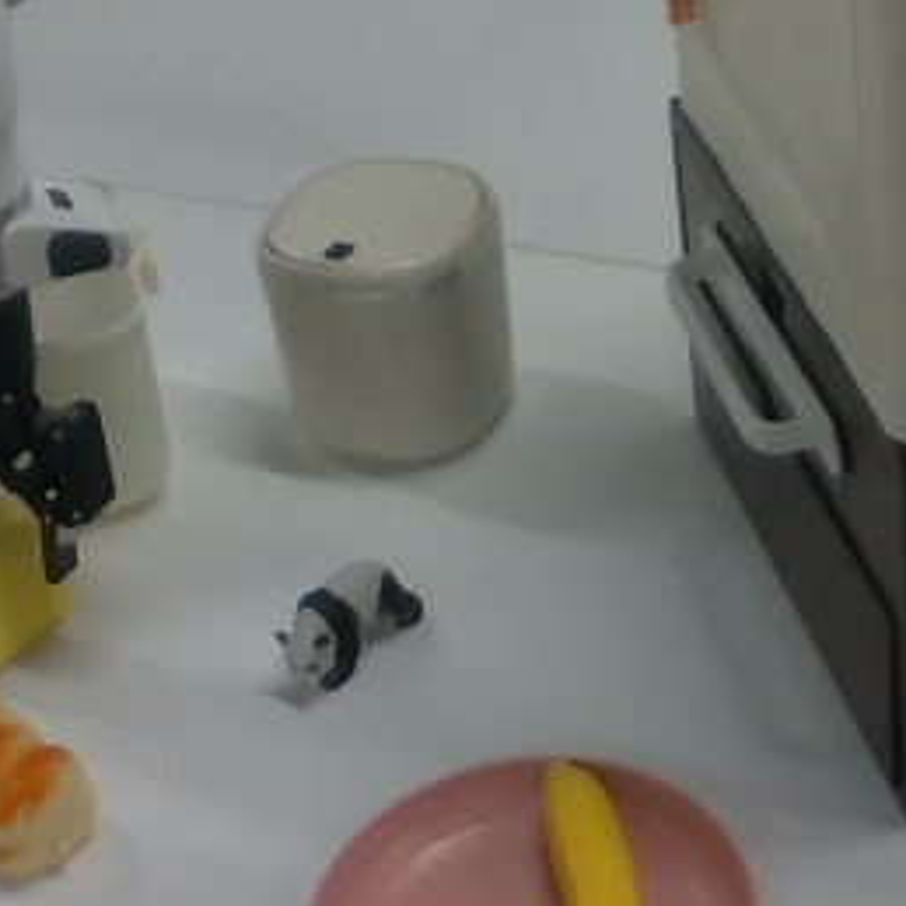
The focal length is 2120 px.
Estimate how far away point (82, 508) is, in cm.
107.6
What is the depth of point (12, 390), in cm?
106.1
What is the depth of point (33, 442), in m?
1.101
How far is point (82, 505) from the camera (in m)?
1.075
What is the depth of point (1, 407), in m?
1.066
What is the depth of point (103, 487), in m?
1.091
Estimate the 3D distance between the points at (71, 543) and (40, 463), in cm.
4.6
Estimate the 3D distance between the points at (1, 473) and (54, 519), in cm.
3.5
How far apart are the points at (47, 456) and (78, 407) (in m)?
0.045
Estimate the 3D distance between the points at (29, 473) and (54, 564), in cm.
5.4
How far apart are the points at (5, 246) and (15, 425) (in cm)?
10.3
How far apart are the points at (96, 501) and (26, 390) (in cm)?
6.8
